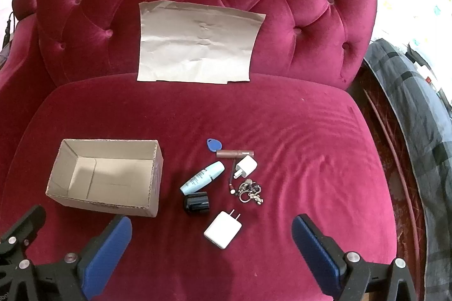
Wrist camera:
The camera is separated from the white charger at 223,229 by 30.1 cm.
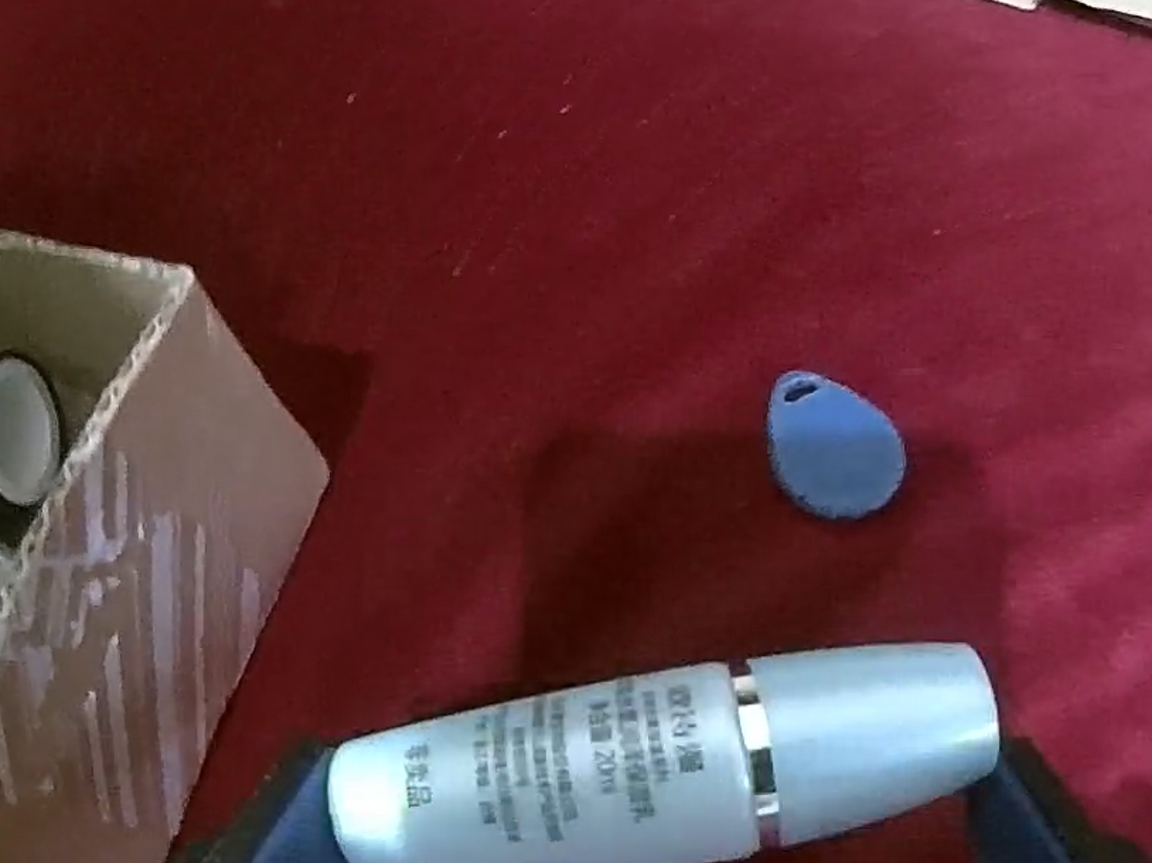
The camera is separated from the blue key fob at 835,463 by 17.1 cm.
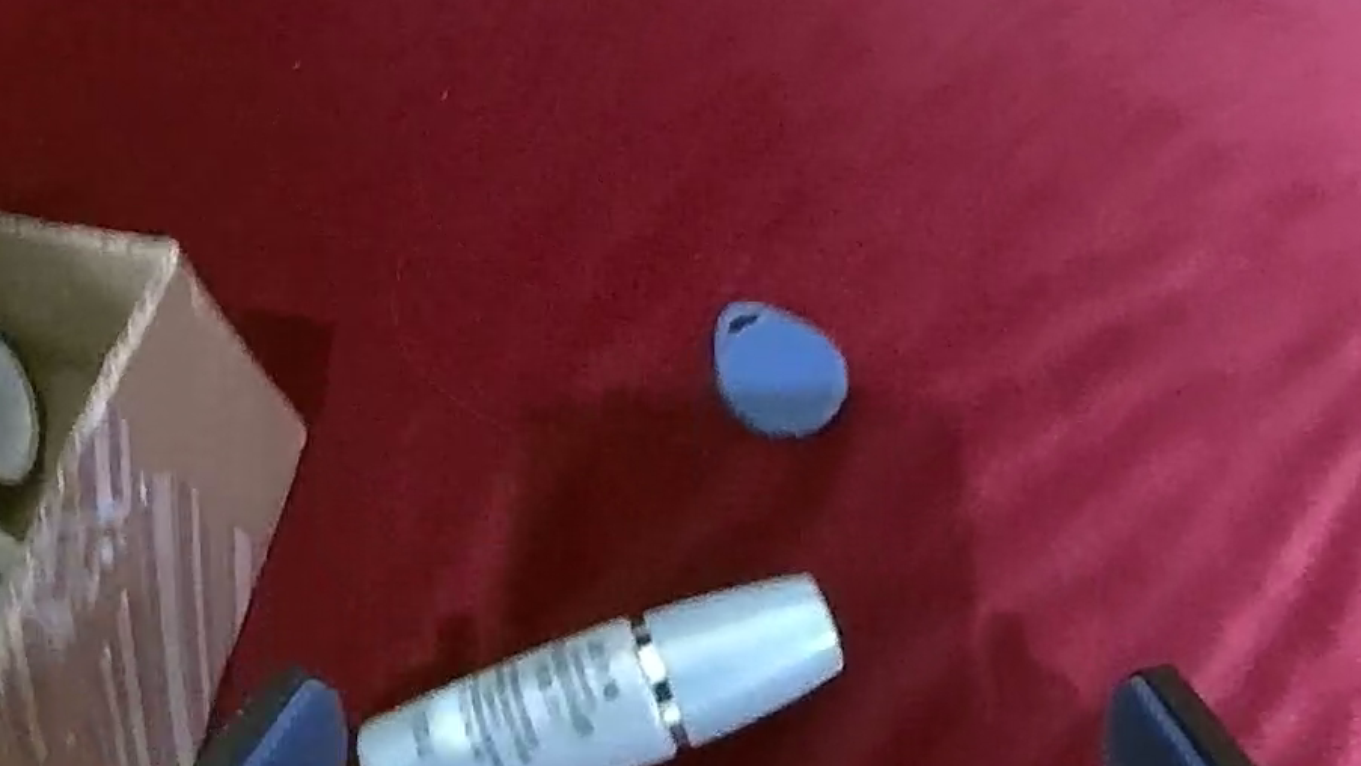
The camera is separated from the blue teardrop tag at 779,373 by 19.9 cm.
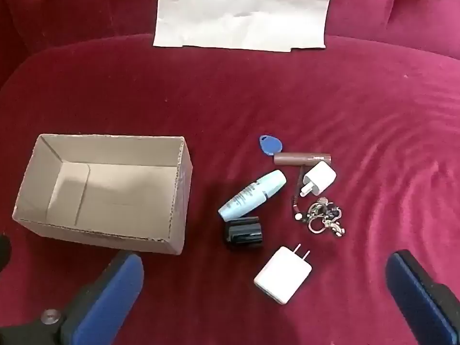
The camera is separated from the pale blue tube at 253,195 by 34.1 cm.
